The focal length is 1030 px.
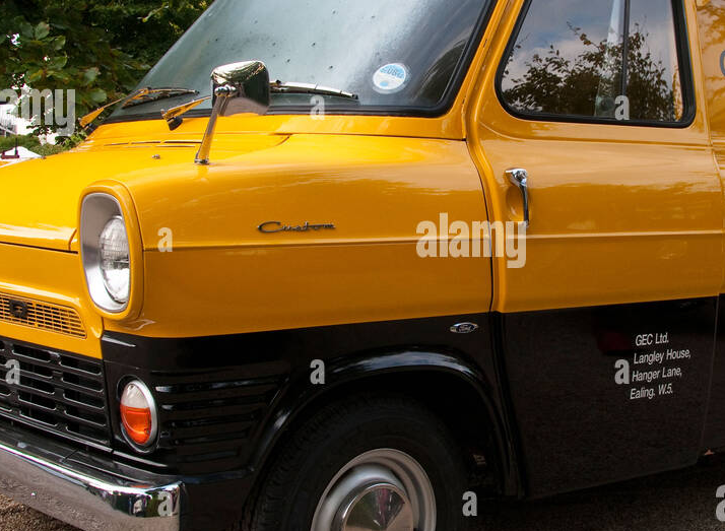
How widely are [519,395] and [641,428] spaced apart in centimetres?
64

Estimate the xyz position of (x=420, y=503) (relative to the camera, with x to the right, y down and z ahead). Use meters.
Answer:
(0.19, 0.78, 3.36)

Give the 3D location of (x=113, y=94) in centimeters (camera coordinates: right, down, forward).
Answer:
(-130, -90, 562)

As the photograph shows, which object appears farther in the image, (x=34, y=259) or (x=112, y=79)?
(x=112, y=79)

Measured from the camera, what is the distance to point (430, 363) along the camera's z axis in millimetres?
3167

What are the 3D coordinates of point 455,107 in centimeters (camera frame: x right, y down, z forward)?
(31, -52, 339)

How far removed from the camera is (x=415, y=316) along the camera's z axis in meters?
3.17

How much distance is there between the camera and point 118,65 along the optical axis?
5812 millimetres

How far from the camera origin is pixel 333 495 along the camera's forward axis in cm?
314

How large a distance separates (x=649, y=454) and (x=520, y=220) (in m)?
1.13

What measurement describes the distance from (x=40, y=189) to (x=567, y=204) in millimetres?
1711

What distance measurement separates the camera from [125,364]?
9.31 ft

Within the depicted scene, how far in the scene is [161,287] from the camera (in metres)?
2.73

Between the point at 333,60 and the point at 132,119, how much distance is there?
0.95 m

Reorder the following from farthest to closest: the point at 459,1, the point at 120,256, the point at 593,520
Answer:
the point at 593,520 > the point at 459,1 > the point at 120,256

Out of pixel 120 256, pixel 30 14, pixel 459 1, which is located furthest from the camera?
pixel 30 14

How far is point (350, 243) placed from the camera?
3017 millimetres

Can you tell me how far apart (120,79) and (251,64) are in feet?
9.22

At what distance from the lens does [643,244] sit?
3.65 m

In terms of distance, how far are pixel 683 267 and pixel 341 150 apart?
145cm

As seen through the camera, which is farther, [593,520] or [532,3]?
[593,520]

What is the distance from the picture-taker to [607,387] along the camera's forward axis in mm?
3625

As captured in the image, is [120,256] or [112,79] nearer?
[120,256]
